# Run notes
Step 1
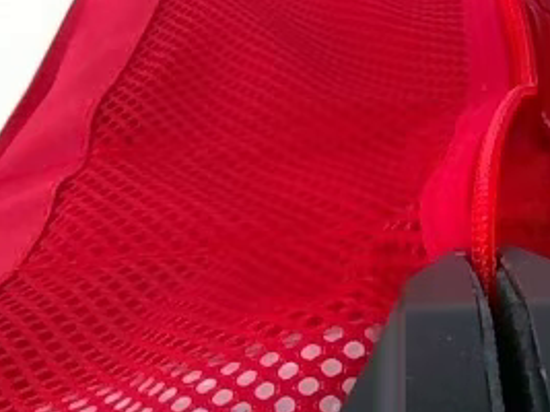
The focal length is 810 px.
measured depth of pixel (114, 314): 6 inches
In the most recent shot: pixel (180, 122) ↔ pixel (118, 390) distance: 4 inches
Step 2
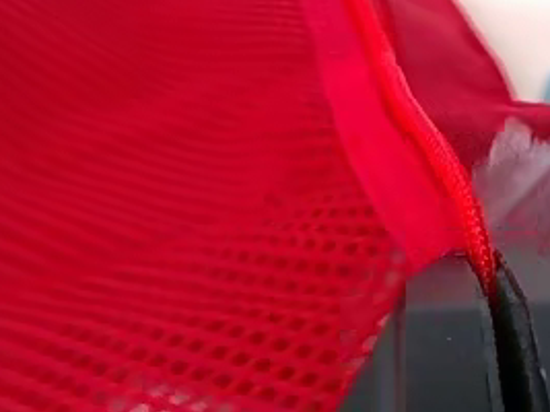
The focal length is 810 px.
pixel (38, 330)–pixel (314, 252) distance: 2 inches
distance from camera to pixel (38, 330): 6 inches
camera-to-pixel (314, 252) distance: 5 inches
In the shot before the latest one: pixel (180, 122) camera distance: 8 inches
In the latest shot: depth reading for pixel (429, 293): 3 inches
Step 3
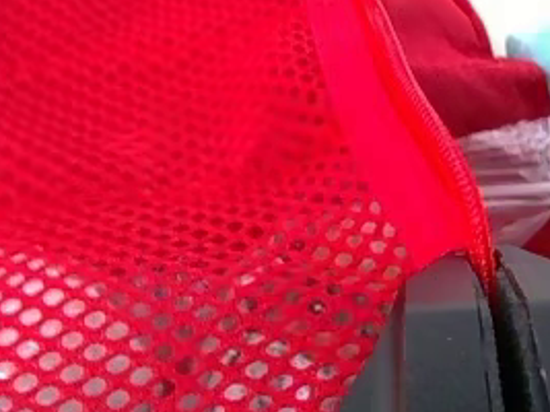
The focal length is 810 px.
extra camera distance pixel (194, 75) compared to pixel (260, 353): 2 inches
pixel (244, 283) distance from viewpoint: 5 inches
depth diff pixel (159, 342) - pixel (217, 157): -1 inch
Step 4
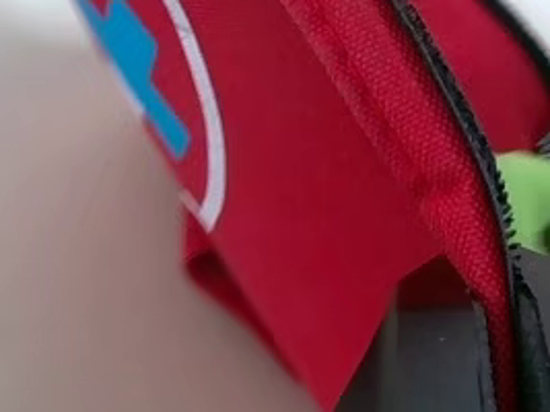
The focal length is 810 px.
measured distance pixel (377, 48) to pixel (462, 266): 1 inch
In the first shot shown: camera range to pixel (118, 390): 5 inches
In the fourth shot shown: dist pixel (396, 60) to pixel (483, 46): 12 inches
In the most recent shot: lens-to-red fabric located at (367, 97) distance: 3 inches
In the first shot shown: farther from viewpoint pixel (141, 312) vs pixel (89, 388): pixel (141, 312)
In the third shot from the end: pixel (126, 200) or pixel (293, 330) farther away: pixel (126, 200)
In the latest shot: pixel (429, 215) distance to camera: 3 inches
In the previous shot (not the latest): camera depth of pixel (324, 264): 5 inches
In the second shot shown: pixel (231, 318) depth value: 5 inches
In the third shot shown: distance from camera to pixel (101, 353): 5 inches
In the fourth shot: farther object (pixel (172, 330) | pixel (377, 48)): pixel (172, 330)
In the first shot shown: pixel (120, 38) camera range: 10 inches
